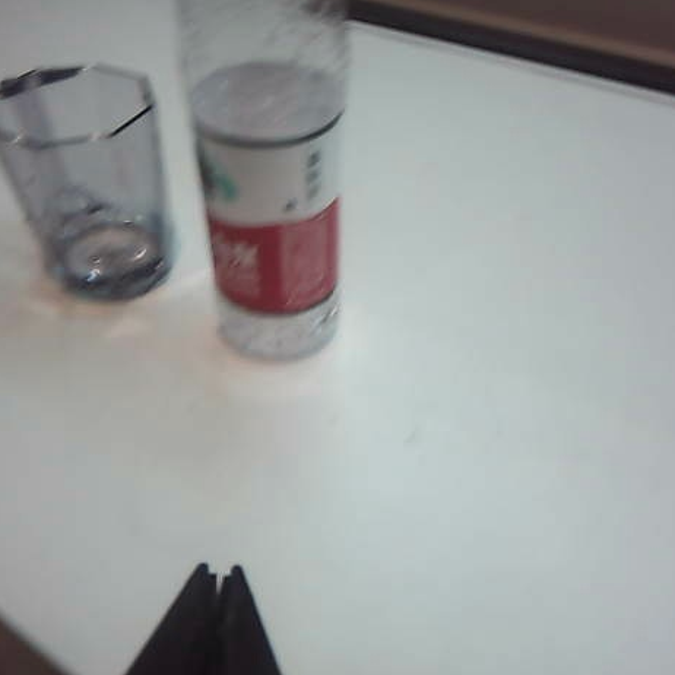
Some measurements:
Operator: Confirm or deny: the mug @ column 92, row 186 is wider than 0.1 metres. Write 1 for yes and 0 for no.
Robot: 0
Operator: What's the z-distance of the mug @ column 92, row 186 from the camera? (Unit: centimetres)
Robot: roughly 30.6 centimetres
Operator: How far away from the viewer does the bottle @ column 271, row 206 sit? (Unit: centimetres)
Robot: roughly 25.7 centimetres
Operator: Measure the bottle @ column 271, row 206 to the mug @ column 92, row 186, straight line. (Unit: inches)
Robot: roughly 3.9 inches
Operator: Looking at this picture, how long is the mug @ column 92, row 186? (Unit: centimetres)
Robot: roughly 11.6 centimetres
